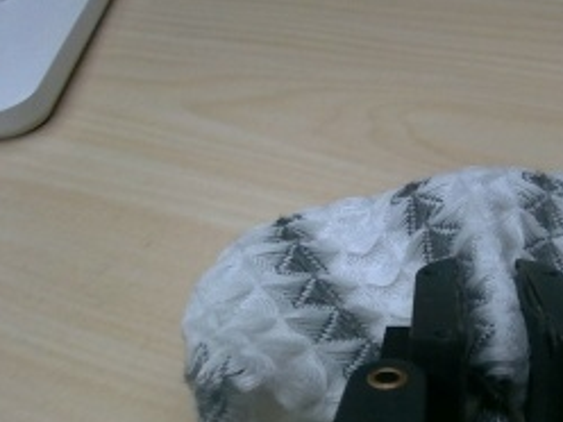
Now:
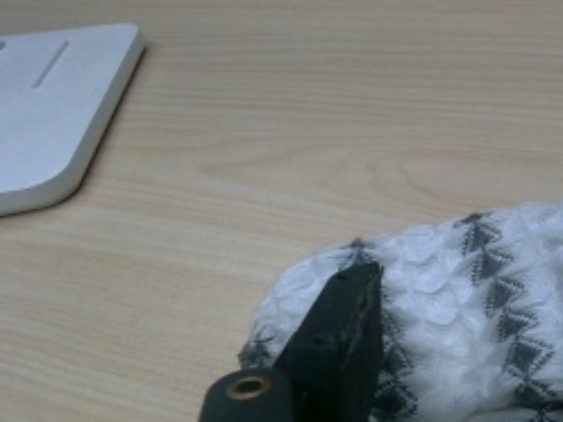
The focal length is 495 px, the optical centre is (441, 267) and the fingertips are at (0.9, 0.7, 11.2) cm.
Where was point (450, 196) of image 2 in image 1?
[455, 153]
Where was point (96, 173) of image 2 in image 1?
[69, 103]
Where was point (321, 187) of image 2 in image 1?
[315, 134]
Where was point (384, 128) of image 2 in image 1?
[387, 73]
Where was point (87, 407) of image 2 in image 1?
[48, 361]
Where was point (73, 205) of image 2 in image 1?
[43, 136]
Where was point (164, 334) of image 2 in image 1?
[136, 286]
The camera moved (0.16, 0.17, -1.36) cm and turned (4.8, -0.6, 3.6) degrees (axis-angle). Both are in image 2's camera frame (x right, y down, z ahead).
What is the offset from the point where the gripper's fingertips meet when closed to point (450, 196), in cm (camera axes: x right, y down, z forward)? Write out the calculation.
In image 1: (455, 153)
Lens distortion: small
Corrected for the turn = (455, 153) rotated by (-4.8, 0.6, -3.6) degrees = (454, 195)
Parallax in x = 454 - 450 = 4 px, too small to triangulate
Depth ~ 19.2 cm
Right of the camera = (x - centre x) * depth / focal length = (450 - 441) * 19.2 / 495 = 0.3 cm
Down from the camera = (y - centre y) * depth / focal length = (196 - 267) * 19.2 / 495 = -2.8 cm
Offset = (right, down, depth) - fingertips = (0.3, -2.8, 19.2) - (0.9, 0.7, 11.2) = (-0.6, -3.5, 8.0) cm
Is that point where the fingertips would close? no
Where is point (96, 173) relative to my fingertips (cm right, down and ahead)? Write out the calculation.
In image 1: (69, 103)
Lens distortion: small
Corrected for the turn = (69, 103) rotated by (-4.8, 0.6, -3.6) degrees = (77, 171)
Parallax in x = 77 - 96 = -19 px
Pixels from centre = 77 - 441 = -364 px
Depth = (focal length * move right - pixels from centre * move ahead) / parallax = (495 * 0.16 - (-364) * (-1.36)) / (-19) = (79.2 - 495.04) / (-19) = -415.84 / (-19) = 21.9 cm
Right of the camera = (x - centre x) * depth / focal length = (96 - 441) * 21.9 / 495 = -15.3 cm
Down from the camera = (y - centre y) * depth / focal length = (173 - 267) * 21.9 / 495 = -4.2 cm
Offset = (right, down, depth) - fingertips = (-15.3, -4.2, 21.9) - (0.9, 0.7, 11.2) = (-16.2, -4.9, 10.7) cm
Is that point where the fingertips would close? no
